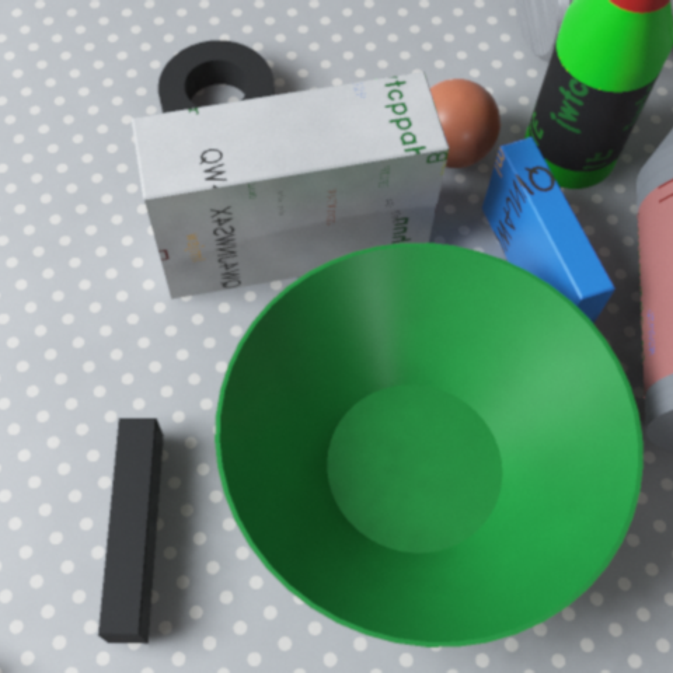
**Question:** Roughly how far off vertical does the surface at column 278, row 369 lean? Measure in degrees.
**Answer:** 41

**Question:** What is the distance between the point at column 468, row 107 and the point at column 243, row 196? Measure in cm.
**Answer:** 13

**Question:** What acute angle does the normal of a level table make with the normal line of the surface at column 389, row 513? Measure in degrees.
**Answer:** 0

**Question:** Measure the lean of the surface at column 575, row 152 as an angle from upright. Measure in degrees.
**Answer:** 0

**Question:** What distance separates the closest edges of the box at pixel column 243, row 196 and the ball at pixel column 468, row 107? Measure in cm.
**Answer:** 1

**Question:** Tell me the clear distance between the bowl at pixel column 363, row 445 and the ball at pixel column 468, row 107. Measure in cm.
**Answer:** 7

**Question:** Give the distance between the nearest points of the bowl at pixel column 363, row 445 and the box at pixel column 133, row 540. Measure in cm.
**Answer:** 4

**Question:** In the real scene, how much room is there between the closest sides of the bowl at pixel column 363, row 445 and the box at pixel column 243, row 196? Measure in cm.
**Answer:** 2

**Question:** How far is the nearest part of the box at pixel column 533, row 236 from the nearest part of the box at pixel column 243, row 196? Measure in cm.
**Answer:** 3

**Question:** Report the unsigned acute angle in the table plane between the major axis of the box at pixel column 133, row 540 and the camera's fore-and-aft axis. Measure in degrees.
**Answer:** 4

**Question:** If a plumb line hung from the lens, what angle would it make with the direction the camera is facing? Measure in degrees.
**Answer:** 25

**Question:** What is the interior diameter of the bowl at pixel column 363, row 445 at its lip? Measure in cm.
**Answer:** 16

